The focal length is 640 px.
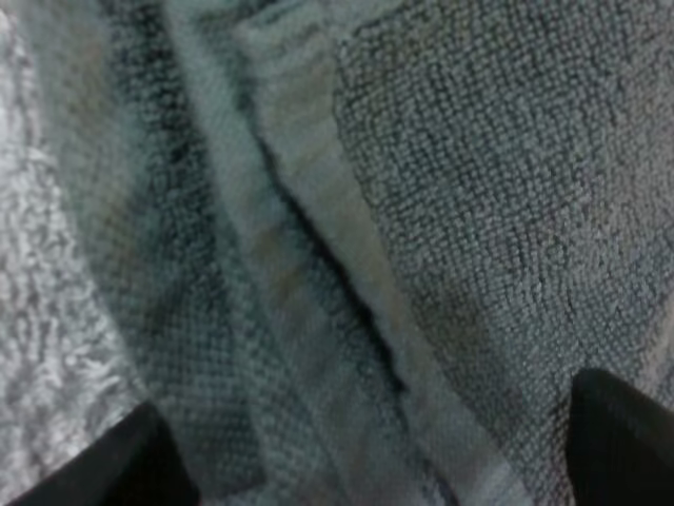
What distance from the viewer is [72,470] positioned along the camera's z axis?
0.230 ft

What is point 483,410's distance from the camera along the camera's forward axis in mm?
155

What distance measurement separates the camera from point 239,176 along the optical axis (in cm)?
9.9

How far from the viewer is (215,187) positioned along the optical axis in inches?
3.87

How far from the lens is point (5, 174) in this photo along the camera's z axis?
0.08 m

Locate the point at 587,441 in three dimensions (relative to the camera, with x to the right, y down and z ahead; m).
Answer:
(0.033, 0.025, 0.091)

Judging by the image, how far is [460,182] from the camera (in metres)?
0.13

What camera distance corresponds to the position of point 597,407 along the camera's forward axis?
3.43 inches

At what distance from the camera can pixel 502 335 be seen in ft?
0.49

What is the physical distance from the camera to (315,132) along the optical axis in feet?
0.32
